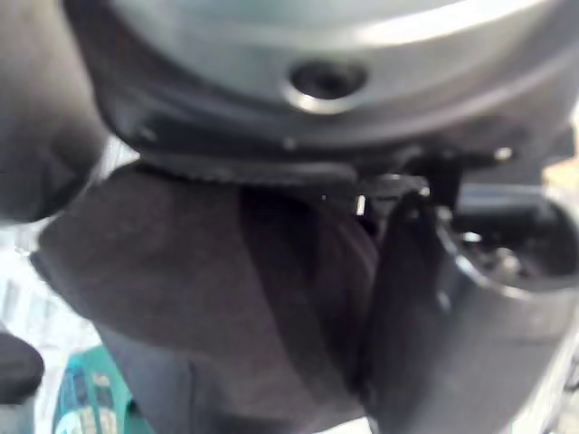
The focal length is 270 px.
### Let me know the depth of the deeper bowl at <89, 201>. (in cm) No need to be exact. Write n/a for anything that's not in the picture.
n/a

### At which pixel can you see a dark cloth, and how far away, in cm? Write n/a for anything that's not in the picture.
<218, 281>, 7 centimeters

